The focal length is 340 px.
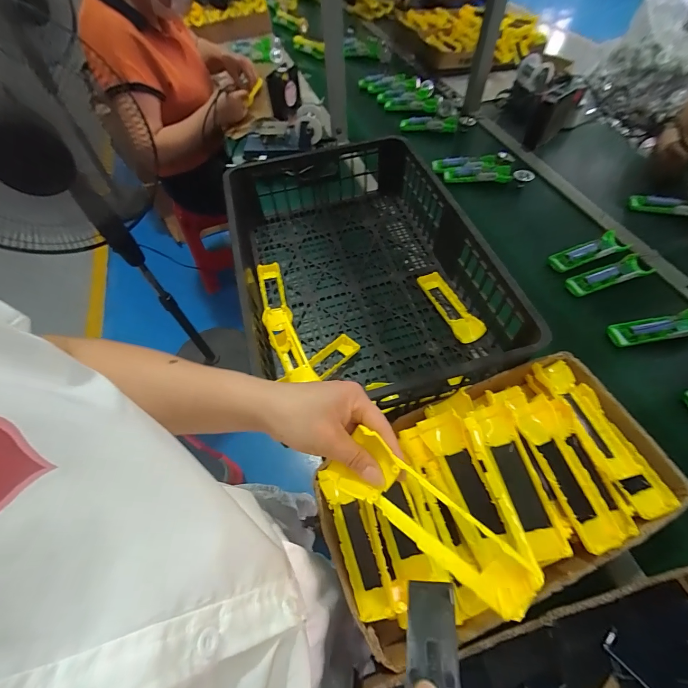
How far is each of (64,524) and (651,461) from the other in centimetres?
58.4

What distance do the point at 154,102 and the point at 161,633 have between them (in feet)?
4.27

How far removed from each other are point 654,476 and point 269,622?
1.538ft

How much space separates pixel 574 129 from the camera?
3.535 ft

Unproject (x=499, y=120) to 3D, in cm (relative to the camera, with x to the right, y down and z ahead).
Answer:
(53.0, -76.2, 114.3)

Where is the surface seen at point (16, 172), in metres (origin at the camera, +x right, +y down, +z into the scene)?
(-0.753, -0.395, 0.771)

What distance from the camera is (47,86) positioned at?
177.1 centimetres

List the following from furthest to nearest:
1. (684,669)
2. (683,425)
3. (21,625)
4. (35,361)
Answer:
1. (683,425)
2. (684,669)
3. (35,361)
4. (21,625)

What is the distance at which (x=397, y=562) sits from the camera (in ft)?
1.21

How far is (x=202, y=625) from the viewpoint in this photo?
0.18 meters

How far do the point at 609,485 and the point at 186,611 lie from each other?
0.47 metres

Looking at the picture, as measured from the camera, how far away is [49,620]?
14.0 centimetres

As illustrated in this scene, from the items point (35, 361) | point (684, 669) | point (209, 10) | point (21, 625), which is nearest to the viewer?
point (21, 625)

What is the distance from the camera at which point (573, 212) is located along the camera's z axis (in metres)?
0.82

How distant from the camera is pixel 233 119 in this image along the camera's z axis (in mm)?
1132

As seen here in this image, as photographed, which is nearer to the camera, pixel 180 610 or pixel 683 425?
pixel 180 610

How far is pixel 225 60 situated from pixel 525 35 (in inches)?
44.93

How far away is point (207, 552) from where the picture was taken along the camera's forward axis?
0.20 m

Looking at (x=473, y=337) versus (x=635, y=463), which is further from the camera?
(x=473, y=337)

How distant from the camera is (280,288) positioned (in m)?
0.68

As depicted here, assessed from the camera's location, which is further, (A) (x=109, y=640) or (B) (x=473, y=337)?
(B) (x=473, y=337)

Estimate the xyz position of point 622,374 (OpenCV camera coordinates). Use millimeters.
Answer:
(490, 54, 591)

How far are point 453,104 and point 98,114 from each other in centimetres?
176.7
